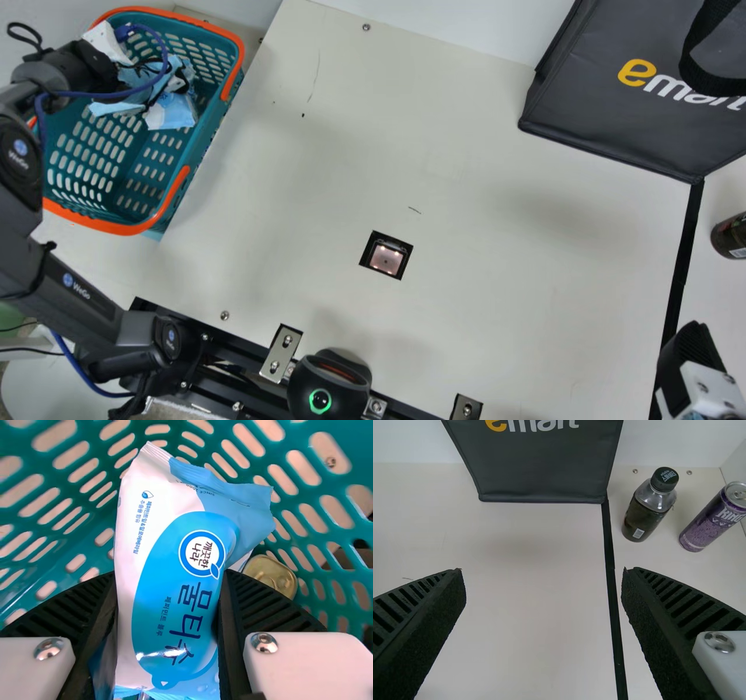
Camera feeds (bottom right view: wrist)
3D dist the purple can seen at (714, 519) to the dark bottle seen at (649, 507): 11.7 centimeters
camera depth of the black strip seen at (611, 560): 48.1 centimeters
the dark bottle seen at (649, 507) physical width: 6.8 centimeters
